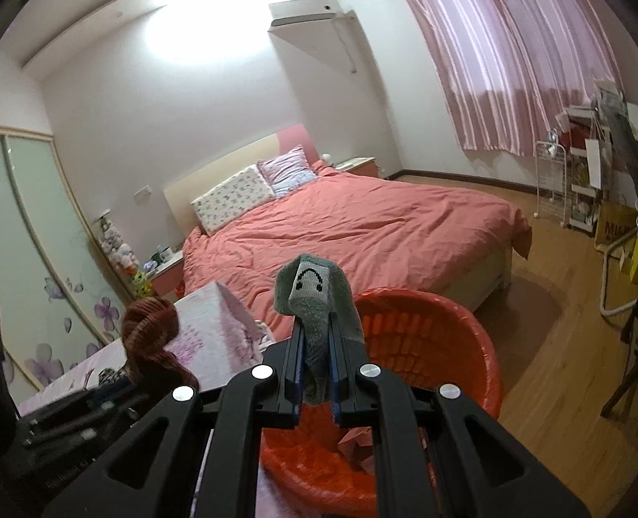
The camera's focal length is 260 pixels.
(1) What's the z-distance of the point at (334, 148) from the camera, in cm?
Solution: 255.3 cm
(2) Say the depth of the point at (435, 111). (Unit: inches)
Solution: 81.6 in
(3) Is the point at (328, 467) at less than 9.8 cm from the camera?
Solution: nope
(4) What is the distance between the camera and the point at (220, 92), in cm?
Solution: 191.4 cm
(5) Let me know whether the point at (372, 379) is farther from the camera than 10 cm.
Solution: nope
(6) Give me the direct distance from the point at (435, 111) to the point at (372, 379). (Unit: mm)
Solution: 2754 mm
